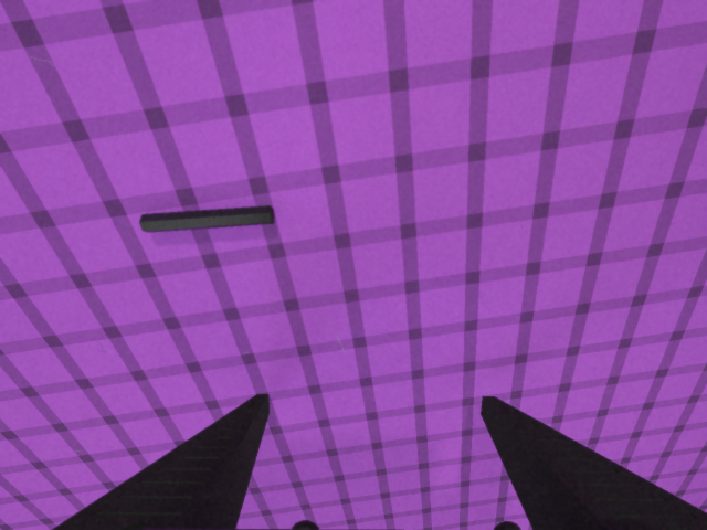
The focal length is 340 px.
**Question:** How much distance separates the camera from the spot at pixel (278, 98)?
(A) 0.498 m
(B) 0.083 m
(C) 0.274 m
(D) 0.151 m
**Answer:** B

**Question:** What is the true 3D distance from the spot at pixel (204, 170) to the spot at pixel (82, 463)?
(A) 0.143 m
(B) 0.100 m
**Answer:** A

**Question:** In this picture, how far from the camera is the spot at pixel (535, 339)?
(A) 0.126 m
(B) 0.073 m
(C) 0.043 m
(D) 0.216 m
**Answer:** A

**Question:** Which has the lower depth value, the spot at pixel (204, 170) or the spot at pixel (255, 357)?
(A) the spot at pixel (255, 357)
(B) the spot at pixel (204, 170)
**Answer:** B

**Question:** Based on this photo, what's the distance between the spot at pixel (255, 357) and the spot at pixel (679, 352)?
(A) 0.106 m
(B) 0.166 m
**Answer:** B

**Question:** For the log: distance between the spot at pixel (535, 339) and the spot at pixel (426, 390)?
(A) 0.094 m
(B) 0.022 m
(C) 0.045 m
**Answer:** C

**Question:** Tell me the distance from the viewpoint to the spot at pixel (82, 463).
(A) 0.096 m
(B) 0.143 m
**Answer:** B

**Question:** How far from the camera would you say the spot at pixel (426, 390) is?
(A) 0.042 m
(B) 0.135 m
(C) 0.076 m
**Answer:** B

